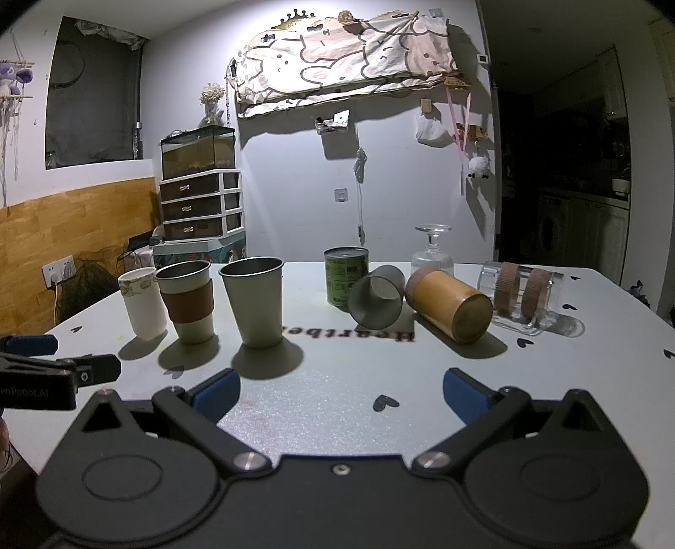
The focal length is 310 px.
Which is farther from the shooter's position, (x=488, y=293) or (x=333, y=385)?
(x=488, y=293)

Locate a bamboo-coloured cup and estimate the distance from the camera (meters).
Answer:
(452, 308), 0.345 meters

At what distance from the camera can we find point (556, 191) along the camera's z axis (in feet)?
7.345

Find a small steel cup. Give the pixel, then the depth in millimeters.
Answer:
(376,302), 448 millimeters

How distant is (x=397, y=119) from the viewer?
108.9 cm

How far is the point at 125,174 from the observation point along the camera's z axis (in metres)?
1.173

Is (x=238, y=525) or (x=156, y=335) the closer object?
(x=238, y=525)

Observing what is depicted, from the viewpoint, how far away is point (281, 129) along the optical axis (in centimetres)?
118.5

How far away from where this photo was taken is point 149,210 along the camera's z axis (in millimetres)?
1352

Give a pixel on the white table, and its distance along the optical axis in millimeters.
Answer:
(338,380), 317 millimeters

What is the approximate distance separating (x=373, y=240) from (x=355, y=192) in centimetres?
21.2

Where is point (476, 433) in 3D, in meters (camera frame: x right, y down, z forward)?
(0.031, 0.032, 0.063)

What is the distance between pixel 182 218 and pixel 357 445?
1.252 metres

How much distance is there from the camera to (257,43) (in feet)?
3.396

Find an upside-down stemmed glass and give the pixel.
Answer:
[433,254]

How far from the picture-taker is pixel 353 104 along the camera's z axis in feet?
3.589

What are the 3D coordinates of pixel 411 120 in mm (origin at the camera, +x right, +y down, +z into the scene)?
(263, -679, 1080)

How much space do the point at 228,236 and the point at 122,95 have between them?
1.066 m

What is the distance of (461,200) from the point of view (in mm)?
1161

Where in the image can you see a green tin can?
[346,279]

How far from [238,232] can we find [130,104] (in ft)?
3.362

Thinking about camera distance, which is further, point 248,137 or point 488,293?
point 248,137
